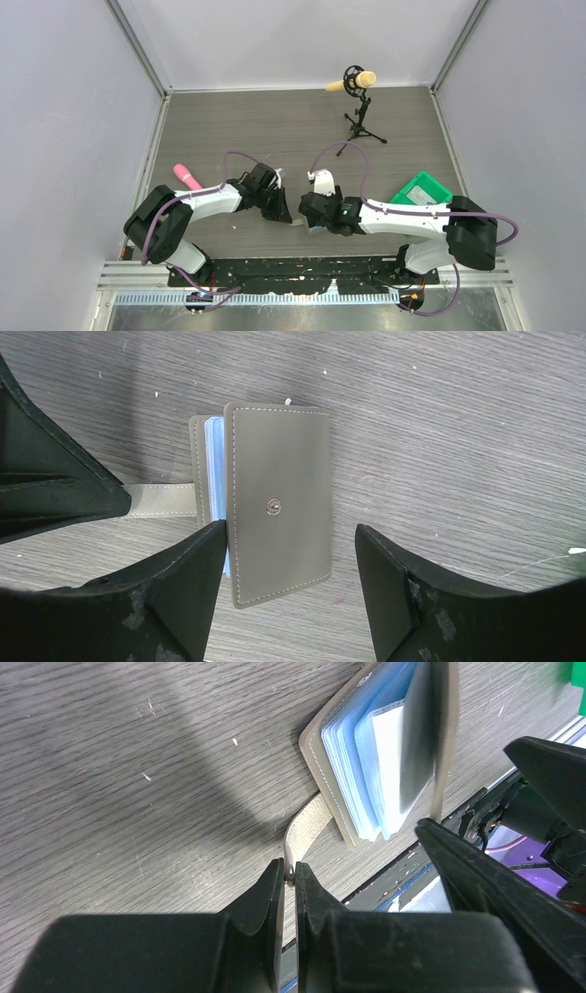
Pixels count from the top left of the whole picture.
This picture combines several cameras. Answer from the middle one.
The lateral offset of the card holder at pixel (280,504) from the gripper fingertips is 0.5 centimeters left.
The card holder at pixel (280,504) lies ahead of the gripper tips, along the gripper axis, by 1.7 centimeters.
